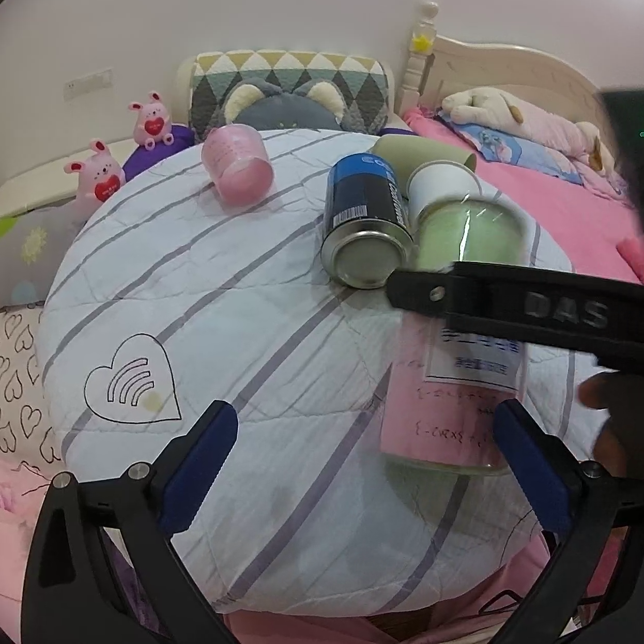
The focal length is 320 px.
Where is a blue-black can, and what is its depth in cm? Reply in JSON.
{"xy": [364, 220], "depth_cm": 19.1}
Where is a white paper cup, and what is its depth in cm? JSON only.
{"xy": [442, 184], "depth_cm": 24.7}
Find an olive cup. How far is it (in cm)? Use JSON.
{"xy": [422, 150], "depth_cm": 28.9}
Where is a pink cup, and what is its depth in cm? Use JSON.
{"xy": [235, 166], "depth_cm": 24.3}
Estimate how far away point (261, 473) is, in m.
0.137
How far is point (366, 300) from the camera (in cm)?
22.5
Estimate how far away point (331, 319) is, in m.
0.208
